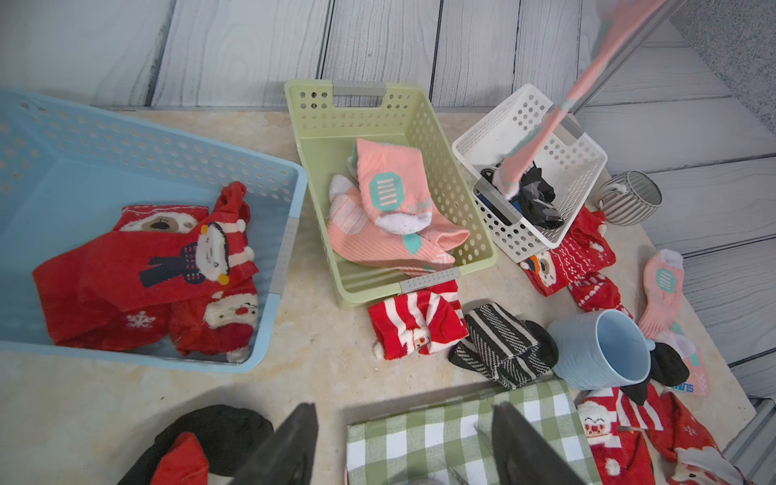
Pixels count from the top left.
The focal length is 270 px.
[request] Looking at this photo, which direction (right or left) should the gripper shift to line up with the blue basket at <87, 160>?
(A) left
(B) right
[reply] (A)
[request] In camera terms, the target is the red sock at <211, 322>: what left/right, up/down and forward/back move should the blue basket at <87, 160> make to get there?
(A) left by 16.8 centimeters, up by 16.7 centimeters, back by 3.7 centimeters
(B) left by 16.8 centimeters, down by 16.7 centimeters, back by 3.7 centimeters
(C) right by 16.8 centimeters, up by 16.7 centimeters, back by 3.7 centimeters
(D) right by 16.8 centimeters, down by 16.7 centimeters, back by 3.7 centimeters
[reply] (D)
